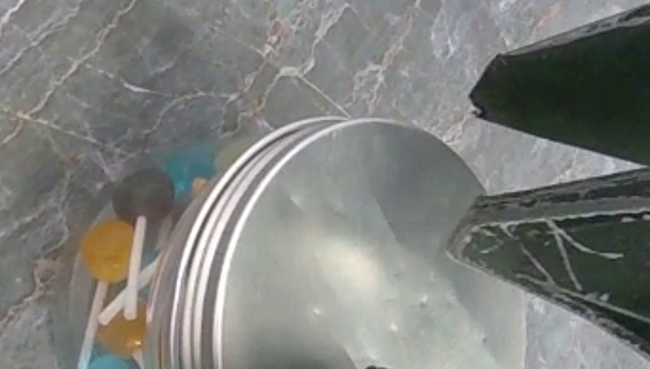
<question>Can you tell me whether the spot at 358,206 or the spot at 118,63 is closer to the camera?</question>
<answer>spot at 358,206</answer>
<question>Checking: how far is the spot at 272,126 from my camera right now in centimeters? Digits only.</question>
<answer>22.3</answer>
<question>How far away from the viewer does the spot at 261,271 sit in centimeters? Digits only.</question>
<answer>13.4</answer>
